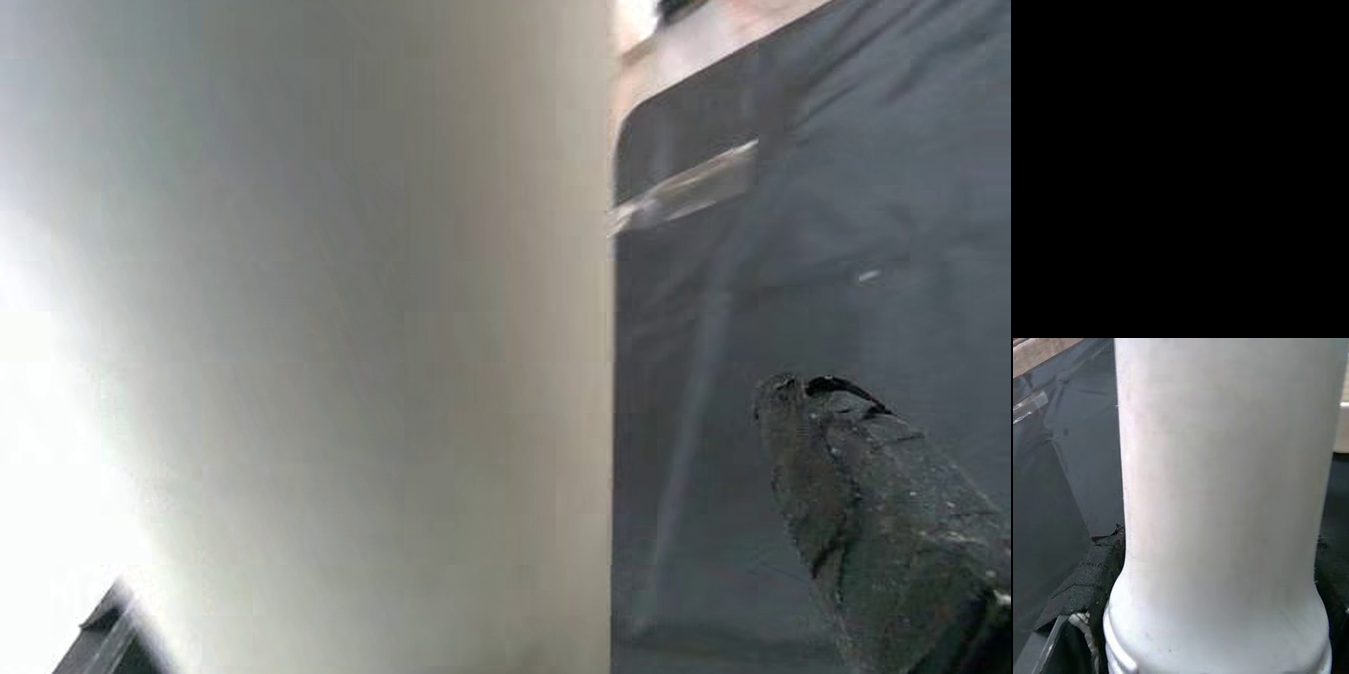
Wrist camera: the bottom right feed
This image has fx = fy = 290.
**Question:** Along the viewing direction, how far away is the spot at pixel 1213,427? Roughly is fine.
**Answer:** about 2 in

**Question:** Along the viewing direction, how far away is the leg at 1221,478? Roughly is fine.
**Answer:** about 2 in

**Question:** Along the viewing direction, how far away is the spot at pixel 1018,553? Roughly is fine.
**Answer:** about 9 in

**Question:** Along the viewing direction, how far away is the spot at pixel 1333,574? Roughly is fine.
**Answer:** about 3 in

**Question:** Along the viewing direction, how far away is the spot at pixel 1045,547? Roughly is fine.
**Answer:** about 8 in

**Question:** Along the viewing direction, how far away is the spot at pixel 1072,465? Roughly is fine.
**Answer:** about 11 in

